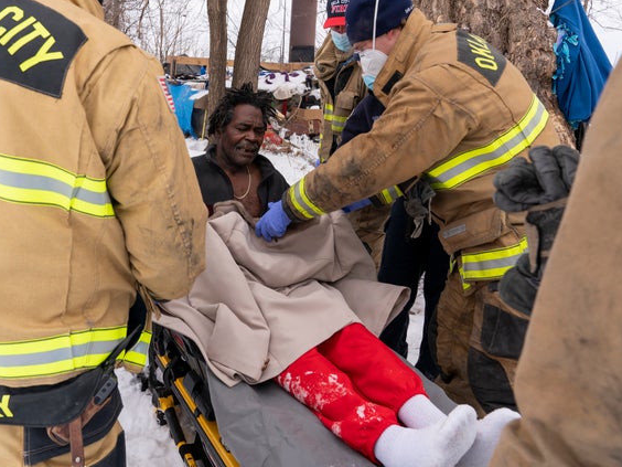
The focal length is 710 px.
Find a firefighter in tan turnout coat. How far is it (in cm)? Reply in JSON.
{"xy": [449, 156], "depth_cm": 223.6}
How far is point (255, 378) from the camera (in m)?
2.179
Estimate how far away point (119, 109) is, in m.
1.602
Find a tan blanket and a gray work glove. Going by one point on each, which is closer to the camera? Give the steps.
Tan blanket: pixel (278, 295), depth ≈ 252.8 cm
Gray work glove: pixel (542, 213), depth ≈ 126.8 cm
Depths: 126.8 < 252.8
Closer to the camera: gray work glove
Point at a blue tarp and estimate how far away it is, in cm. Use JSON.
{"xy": [576, 55], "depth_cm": 320.6}
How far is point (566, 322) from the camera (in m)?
1.026
